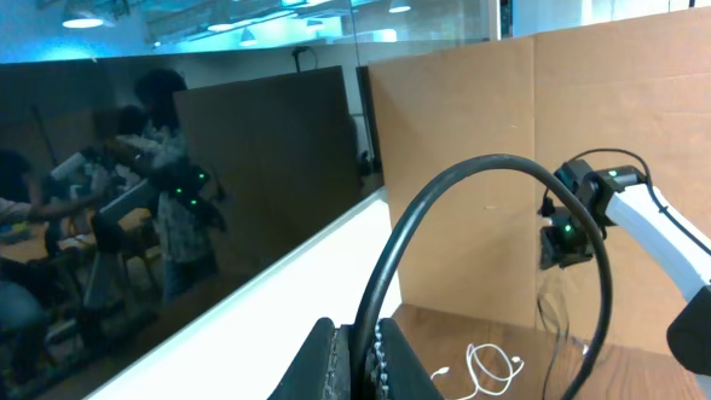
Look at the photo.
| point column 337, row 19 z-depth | 108 cm |
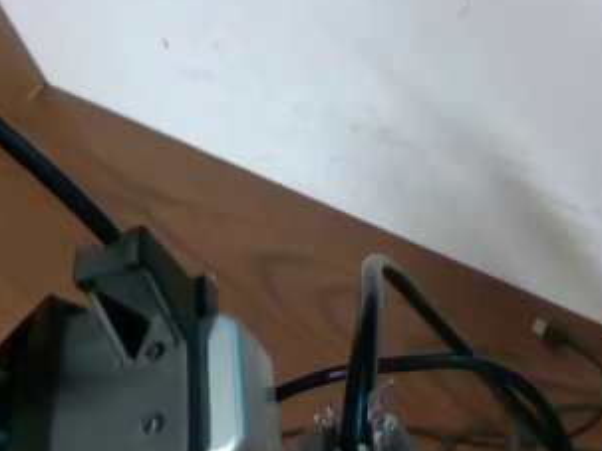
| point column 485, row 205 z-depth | 56 cm |
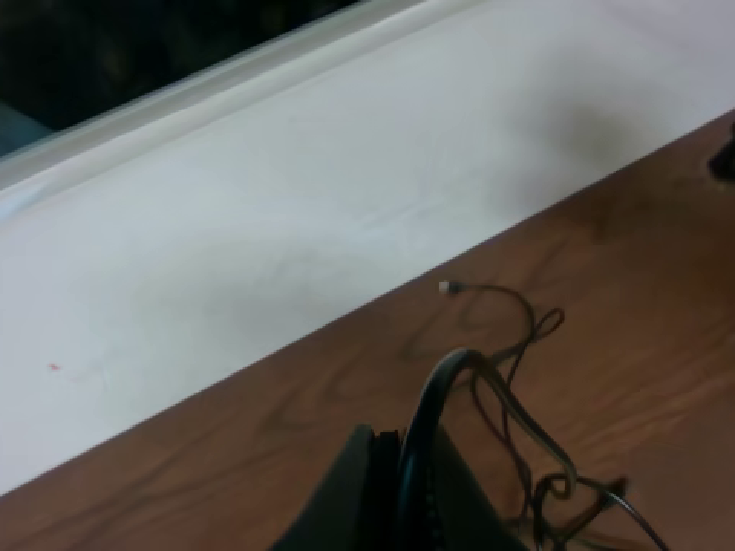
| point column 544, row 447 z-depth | 56 cm |
